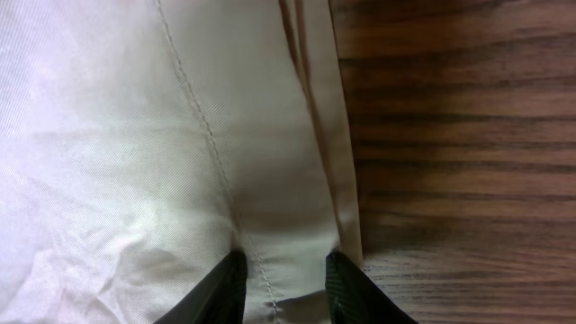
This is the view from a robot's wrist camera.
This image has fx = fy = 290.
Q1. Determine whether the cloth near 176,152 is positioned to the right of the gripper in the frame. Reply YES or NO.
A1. NO.

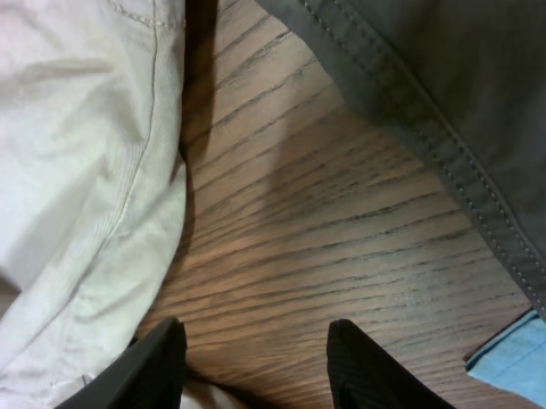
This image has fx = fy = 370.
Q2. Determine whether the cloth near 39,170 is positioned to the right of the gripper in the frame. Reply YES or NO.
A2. NO.

